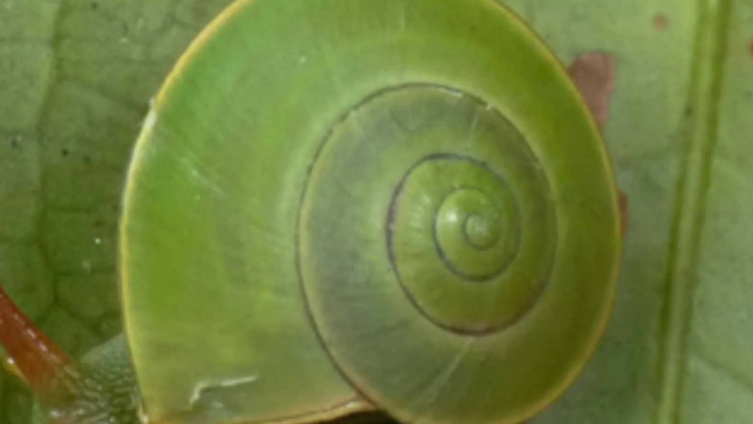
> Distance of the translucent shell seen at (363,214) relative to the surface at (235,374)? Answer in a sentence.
The direct distance between the surface at (235,374) and the translucent shell seen at (363,214) works out to 10 mm.
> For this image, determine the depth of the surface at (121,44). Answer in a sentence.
The surface at (121,44) has a depth from the camera of 91 mm.
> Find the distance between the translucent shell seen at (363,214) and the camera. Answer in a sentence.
From the viewpoint of this photo, the translucent shell seen at (363,214) is 83 mm away.
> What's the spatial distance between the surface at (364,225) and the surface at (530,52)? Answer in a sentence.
The surface at (530,52) lies at a distance from the surface at (364,225) of about 12 mm.
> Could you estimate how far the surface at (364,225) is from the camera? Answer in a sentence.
From the look of it, the surface at (364,225) is 83 mm from the camera.
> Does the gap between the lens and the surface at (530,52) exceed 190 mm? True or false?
False
